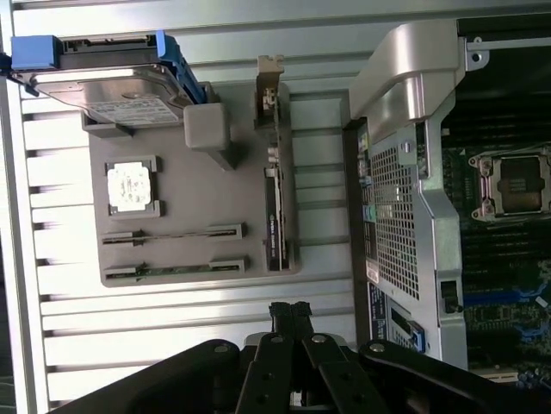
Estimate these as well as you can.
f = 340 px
Question: If the square silver processor chip seen at (129, 178) were picked up and set down at the processor socket seen at (515, 181), which way would it have moved across the image: left or right?
Answer: right

Question: Quick one: the square silver processor chip seen at (129, 178) narrower than 4 inches? Yes or no?
Answer: yes

